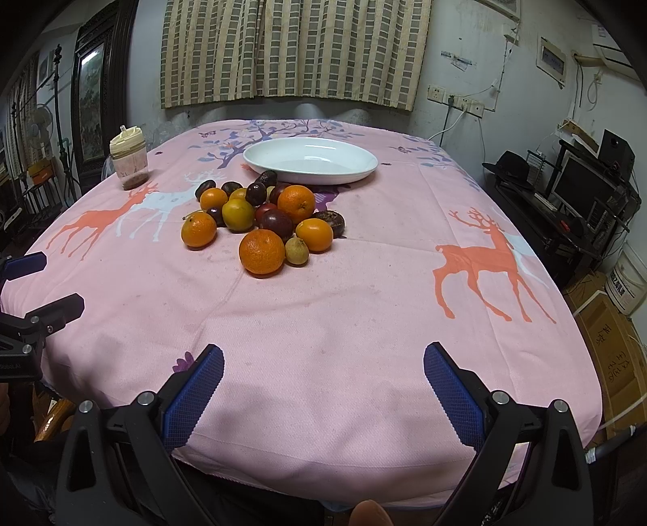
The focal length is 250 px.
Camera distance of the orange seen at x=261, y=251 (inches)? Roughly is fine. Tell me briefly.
Roughly 8 inches.
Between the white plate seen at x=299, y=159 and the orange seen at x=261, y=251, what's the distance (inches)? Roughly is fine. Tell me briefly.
Around 13 inches.
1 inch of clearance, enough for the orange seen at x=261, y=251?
no
